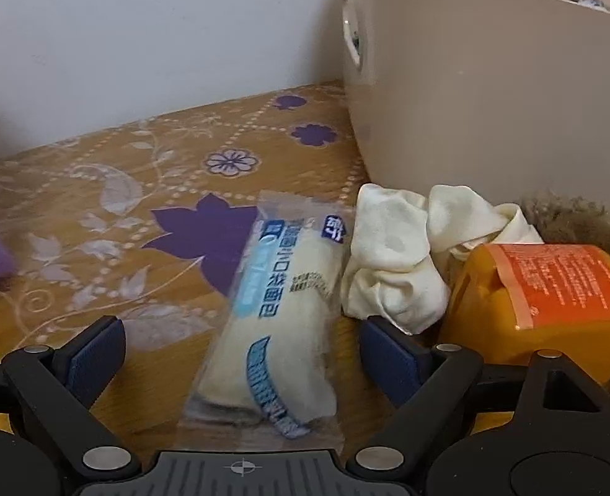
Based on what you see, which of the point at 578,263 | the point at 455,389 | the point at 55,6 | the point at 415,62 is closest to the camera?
the point at 455,389

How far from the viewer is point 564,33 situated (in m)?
0.147

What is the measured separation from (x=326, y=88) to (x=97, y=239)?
0.760ft

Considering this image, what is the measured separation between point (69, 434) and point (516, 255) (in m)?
0.122

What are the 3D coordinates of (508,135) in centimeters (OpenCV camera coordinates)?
(8.9, -4.6, 18.2)

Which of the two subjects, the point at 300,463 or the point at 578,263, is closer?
the point at 300,463

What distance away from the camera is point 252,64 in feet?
1.100

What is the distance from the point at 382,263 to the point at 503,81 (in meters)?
0.092

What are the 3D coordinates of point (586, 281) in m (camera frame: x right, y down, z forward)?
(0.085, 0.011, 0.121)

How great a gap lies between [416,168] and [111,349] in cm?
14.8

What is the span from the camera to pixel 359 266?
15.2 cm

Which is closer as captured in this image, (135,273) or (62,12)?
(135,273)

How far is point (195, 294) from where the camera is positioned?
18.3 cm

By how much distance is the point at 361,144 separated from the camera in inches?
9.93

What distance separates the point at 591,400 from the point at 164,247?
0.179m

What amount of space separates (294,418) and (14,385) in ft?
0.265

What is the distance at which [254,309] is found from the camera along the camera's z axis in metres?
0.156

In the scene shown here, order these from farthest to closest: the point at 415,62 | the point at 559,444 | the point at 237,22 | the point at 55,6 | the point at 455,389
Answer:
the point at 237,22
the point at 55,6
the point at 415,62
the point at 455,389
the point at 559,444

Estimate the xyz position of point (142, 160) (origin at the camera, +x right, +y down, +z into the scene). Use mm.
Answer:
(-97, -52, 262)

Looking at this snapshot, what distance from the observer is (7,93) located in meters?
0.247

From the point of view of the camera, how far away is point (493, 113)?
0.176 m

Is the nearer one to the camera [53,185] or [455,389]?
[455,389]

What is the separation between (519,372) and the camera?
0.095 meters
